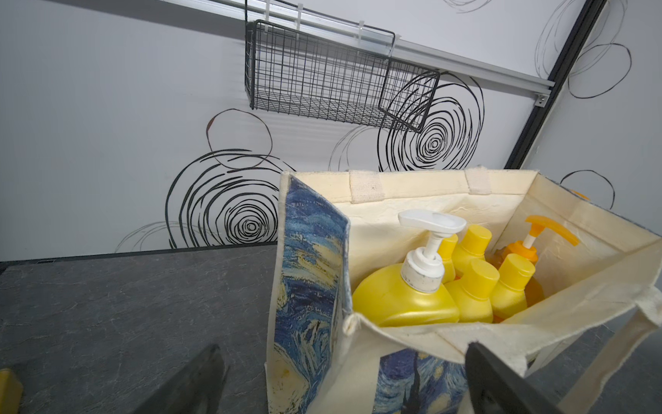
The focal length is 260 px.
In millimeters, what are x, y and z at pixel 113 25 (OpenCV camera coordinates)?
(-314, -247, 388)

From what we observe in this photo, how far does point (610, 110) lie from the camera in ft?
1.883

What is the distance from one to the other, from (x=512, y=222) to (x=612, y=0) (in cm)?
65.5

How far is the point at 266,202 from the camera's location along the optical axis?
0.601m

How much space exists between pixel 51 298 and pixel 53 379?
0.138 meters

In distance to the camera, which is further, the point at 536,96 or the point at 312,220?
the point at 536,96

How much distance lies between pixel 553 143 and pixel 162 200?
0.981m

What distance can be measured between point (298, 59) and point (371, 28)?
14.0 centimetres

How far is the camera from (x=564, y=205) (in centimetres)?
30.1

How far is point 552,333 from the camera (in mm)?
162

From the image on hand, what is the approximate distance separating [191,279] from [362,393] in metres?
0.400

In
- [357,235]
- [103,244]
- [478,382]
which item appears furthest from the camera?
[103,244]

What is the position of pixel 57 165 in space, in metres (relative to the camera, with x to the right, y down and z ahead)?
(-0.456, -0.065, 0.453)

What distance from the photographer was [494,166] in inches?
30.39

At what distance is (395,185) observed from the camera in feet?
0.930

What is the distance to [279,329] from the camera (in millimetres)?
290

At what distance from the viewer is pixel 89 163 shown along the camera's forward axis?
46.4 cm

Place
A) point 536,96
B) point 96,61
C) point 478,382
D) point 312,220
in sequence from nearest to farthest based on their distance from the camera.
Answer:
point 478,382, point 312,220, point 96,61, point 536,96

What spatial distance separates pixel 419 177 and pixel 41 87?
0.557 meters

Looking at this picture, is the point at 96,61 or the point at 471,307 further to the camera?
the point at 96,61

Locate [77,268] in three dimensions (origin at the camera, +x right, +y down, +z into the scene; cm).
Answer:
(-43.3, 9.9, 46.3)

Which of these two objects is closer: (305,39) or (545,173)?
(305,39)

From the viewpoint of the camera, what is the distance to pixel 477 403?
3.30 inches
